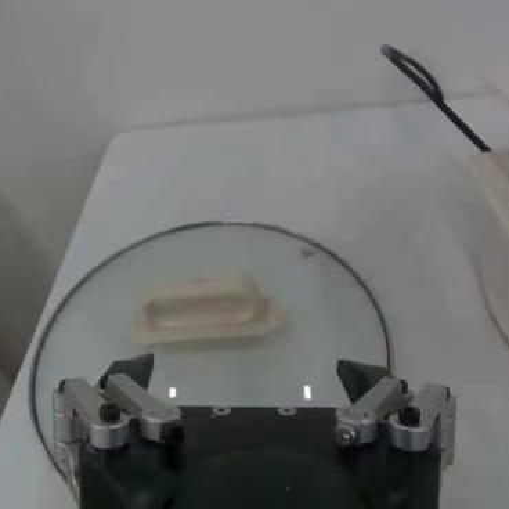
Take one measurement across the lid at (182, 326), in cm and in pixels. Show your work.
True span ~ 27.4 cm
Endpoints: (38, 345), (373, 301)
Apparent span = sqrt((373 - 38)**2 + (345 - 301)**2) = 338 px
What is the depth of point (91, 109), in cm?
59.6
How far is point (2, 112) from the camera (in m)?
0.60
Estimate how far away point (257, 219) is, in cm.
45.7
